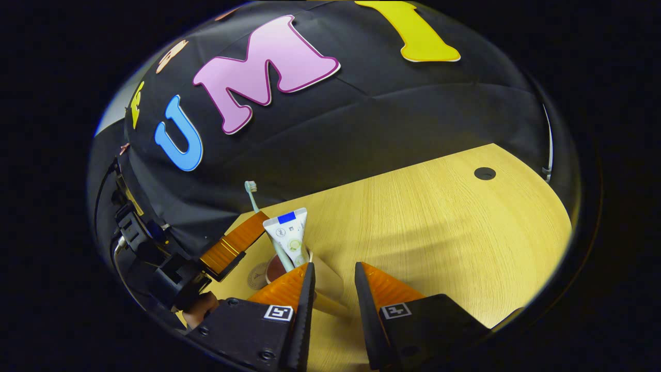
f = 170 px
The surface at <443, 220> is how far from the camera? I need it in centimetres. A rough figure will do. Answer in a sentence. The camera sees the surface at <443, 220> at a depth of 24cm.
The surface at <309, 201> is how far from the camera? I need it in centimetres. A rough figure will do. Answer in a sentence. The camera sees the surface at <309, 201> at a depth of 57cm.
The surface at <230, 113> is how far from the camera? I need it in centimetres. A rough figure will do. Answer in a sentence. The camera sees the surface at <230, 113> at a depth of 36cm.
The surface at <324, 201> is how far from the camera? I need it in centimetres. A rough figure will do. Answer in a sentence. The camera sees the surface at <324, 201> at a depth of 53cm.
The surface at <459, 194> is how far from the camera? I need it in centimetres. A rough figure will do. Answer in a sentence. The camera sees the surface at <459, 194> at a depth of 27cm.
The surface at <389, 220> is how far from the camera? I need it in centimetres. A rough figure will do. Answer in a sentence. The camera sees the surface at <389, 220> at a depth of 32cm.
